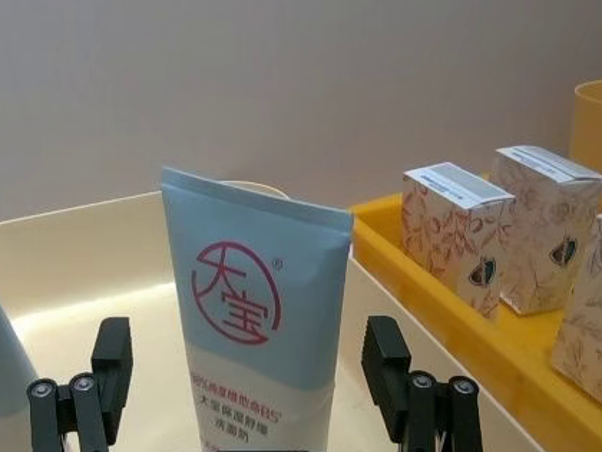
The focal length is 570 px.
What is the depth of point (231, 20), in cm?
38.5
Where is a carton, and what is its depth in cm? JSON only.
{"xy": [455, 213], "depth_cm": 32.6}
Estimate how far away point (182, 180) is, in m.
0.196
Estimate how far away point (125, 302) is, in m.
0.429
